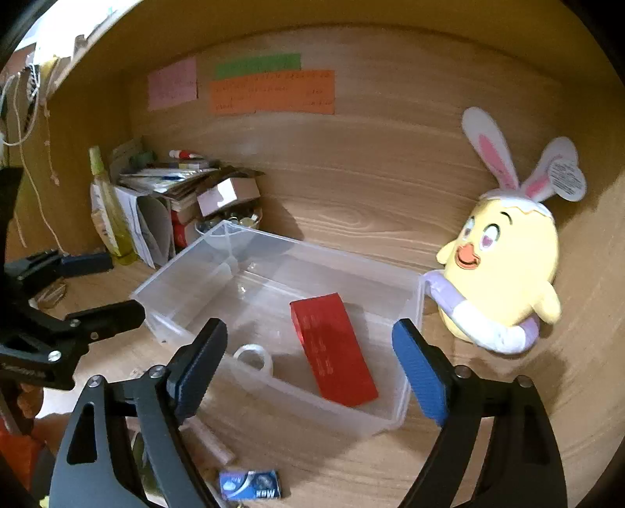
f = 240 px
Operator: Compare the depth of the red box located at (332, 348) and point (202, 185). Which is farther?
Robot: Point (202, 185)
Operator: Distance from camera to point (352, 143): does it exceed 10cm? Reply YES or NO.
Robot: YES
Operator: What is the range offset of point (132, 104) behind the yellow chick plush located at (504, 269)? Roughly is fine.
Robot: About 18cm
